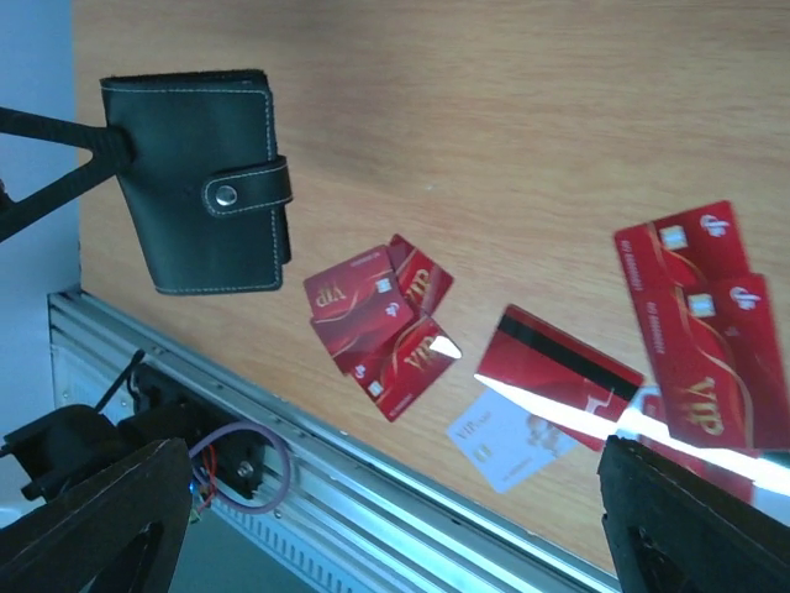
(1) Would a person carrying the red VIP credit card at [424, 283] over to the metal snap stud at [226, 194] have to move it toward the right or the left side of the photo?
a: right b: left
Solution: b
(2) Take the metal snap stud as the reference point: in the frame, is the red VIP credit card up or down from it?
a: up b: down
Solution: b
(3) Would the gripper's fingertips be past the red VIP credit card after a 40 centimeters push forward?
a: Yes b: No
Solution: a
(4) Does pushing the gripper 30 centimeters ahead make its fingertips overshoot the metal snap stud?
a: No b: Yes
Solution: b
